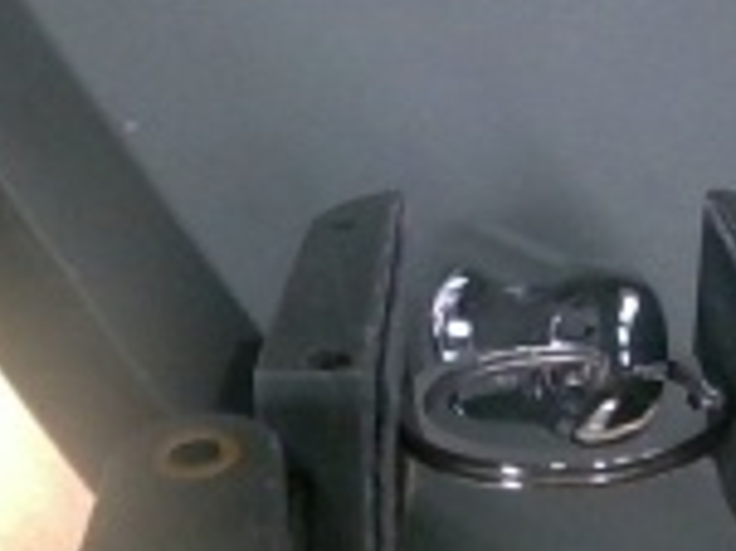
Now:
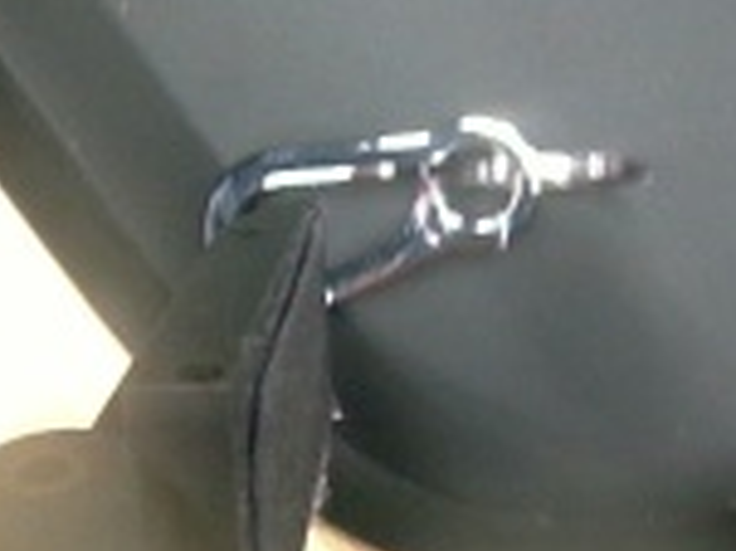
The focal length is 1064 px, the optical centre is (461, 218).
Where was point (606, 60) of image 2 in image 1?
[650, 197]
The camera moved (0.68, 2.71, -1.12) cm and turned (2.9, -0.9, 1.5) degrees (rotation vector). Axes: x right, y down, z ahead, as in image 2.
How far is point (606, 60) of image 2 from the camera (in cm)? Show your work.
Same point in image 1: (650, 197)
Lens distortion: small
Without the rotation = (650, 197) rotated by (-2.9, 0.9, -1.5) degrees = (667, 246)
Parallax in y = 246 - 60 = 186 px
Pixels from centre = 246 - 218 = 28 px
Depth = (focal length × move down - pixels from centre × move ahead) / parallax = (1064 × 2.71 - 28 × (-1.12)) / 186 = (2883.44 - (-31.36)) / 186 = 2914.8 / 186 = 15.7 cm
